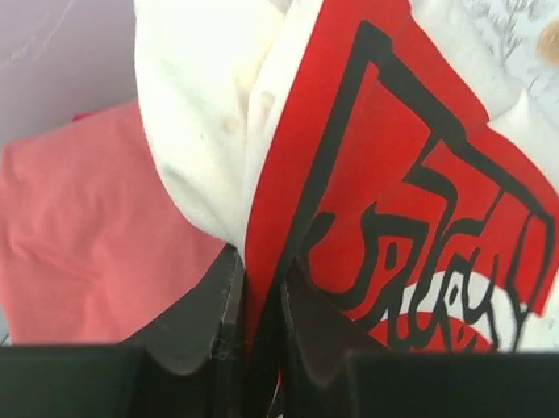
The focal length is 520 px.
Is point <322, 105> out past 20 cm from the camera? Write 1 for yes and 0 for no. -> 0
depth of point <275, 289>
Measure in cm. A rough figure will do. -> Maybe 13 cm.
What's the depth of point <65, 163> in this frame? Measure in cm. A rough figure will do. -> Its depth is about 34 cm.
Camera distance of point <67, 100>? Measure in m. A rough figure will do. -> It's about 0.42 m away.
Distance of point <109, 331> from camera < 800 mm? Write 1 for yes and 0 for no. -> 1
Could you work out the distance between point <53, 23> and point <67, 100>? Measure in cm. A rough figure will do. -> The distance is about 7 cm.
